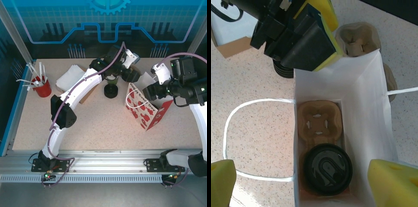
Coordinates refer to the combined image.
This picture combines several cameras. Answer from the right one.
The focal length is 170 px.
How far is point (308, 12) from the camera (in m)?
0.144
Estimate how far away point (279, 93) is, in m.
0.476
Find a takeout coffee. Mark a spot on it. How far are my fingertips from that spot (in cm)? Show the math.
Where the fingertips would meet: pixel (301, 167), depth ≈ 9.3 cm
Takeout coffee: pixel (328, 168), depth ≈ 29.6 cm
Ahead = object depth − fingertip depth = 29.6 − 9.3 = 20.3 cm
Right of the fingertips ≈ 4.9 cm
Down from the fingertips ≈ 7.6 cm
Straight-line distance = √(ahead² + right² + down²) = √(20.3² + 4.9² + 7.6²) = 22.2 cm
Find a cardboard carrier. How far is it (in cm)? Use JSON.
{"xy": [318, 117], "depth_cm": 44.5}
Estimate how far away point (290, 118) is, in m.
0.455
